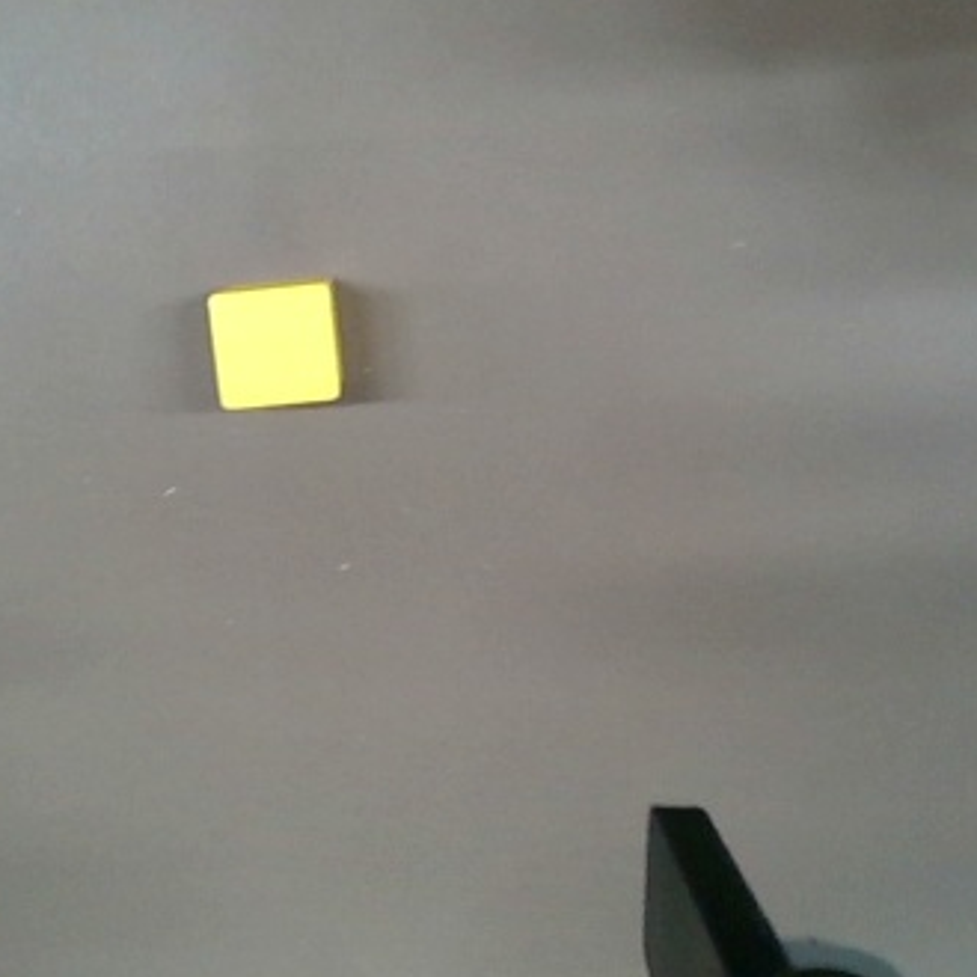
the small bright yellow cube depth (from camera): 0.483 meters
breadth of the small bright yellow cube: 0.053 meters
